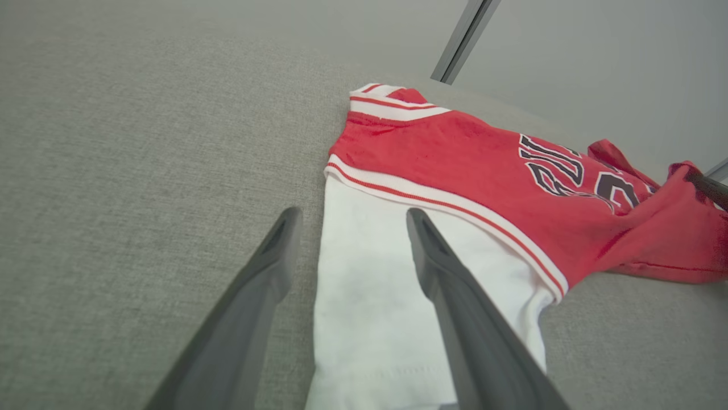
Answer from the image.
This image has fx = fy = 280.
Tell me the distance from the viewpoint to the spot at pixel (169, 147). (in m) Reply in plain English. The spot at pixel (169, 147) has a depth from the camera of 0.160 metres.
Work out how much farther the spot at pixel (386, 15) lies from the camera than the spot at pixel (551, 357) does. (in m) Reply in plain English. The depth offset of the spot at pixel (386, 15) relative to the spot at pixel (551, 357) is 0.450 metres.
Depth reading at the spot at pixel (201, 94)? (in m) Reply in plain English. From where the picture was taken, the spot at pixel (201, 94) is about 0.201 metres away.
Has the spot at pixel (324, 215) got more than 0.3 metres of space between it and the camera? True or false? False.
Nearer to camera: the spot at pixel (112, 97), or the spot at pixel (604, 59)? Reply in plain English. In this photo, of the spot at pixel (112, 97) and the spot at pixel (604, 59), the one closer to the camera is the spot at pixel (112, 97).
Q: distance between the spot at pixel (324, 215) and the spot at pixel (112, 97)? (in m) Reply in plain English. The spot at pixel (324, 215) and the spot at pixel (112, 97) are 0.161 metres apart.
